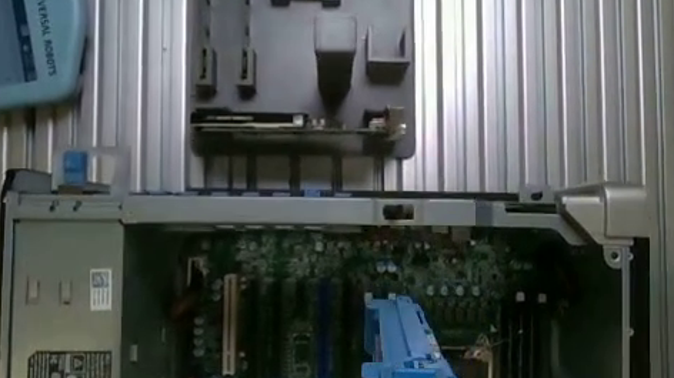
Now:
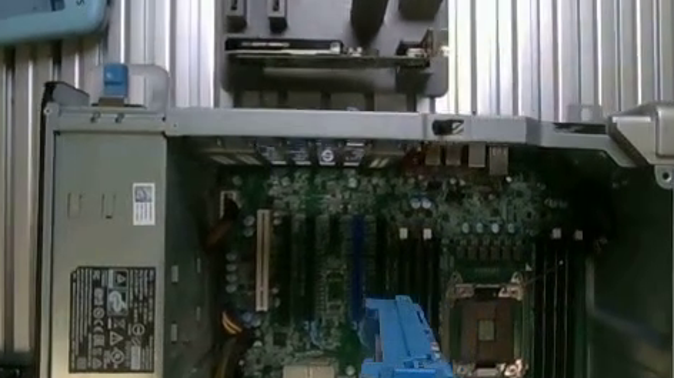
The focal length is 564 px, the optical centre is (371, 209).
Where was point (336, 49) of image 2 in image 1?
[299, 121]
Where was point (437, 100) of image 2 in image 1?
[404, 162]
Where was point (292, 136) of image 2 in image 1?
[248, 222]
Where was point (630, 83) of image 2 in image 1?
[595, 147]
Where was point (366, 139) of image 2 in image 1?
[321, 224]
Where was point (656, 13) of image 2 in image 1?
[620, 75]
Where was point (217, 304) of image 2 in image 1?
[185, 369]
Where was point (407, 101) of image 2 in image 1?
[375, 163]
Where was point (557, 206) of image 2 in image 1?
[522, 268]
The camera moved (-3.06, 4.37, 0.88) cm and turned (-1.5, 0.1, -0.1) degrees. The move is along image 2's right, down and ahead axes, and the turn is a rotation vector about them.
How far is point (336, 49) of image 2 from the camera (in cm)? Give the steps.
Same point in image 1: (299, 121)
Lens distortion: small
Without the rotation = (299, 121) rotated by (1.5, -0.1, 0.1) degrees = (298, 106)
Shift in y = 106 - 49 = 57 px
Pixels from centre = 106 - 209 = -103 px
Depth = (focal length * move down - pixels from centre * move ahead) / shift = (564 * 4.37 - (-103) * 0.88) / 57 = (2464.68 - (-90.64)) / 57 = 2555.32 / 57 = 44.8 cm
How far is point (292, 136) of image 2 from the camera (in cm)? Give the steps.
Same point in image 1: (248, 222)
Lens distortion: small
Without the rotation = (248, 222) rotated by (1.5, -0.1, 0.1) degrees = (247, 207)
Shift in y = 207 - 136 = 71 px
Pixels from centre = 207 - 209 = -2 px
Depth = (focal length * move down - pixels from centre * move ahead) / shift = (564 * 4.37 - (-2) * 0.88) / 71 = (2464.68 - (-1.76)) / 71 = 2466.44 / 71 = 34.7 cm
